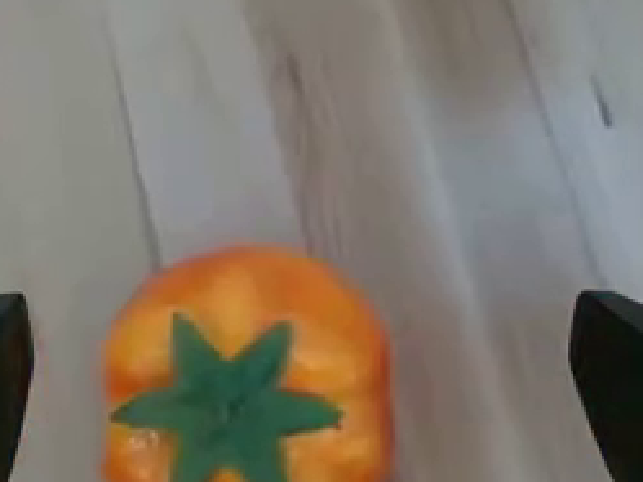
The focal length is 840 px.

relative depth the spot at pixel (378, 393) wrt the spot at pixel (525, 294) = -1.7 inches
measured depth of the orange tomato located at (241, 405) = 7.5 inches
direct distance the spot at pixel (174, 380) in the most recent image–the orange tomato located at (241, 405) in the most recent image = 0.6 inches
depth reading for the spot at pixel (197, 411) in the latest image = 7.4 inches
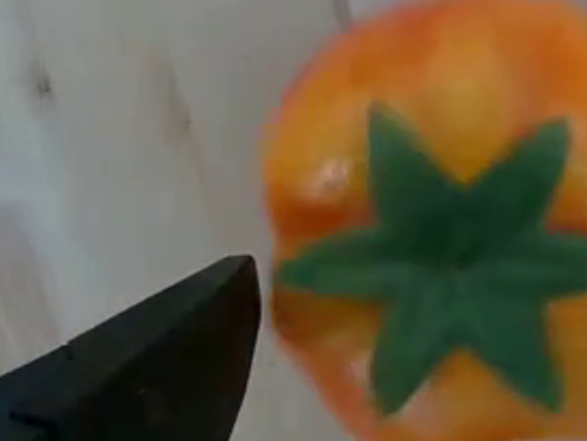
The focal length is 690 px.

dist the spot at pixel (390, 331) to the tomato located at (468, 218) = 0.8 inches
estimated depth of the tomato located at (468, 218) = 3.6 inches
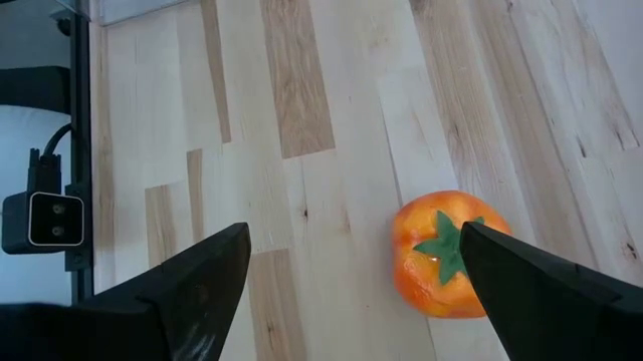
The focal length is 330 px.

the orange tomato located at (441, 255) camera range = 7.3 inches
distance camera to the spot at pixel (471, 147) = 9.9 inches
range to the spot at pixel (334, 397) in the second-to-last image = 4.3 inches
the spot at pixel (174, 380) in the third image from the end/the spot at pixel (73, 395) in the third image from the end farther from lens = the spot at pixel (73, 395) in the third image from the end
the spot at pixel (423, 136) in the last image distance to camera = 10.2 inches
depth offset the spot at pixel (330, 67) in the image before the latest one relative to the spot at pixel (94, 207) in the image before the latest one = -3.0 inches
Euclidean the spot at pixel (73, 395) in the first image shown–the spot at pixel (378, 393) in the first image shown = 3.9 inches
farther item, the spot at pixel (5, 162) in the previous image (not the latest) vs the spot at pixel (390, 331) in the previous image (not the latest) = the spot at pixel (5, 162) in the previous image (not the latest)
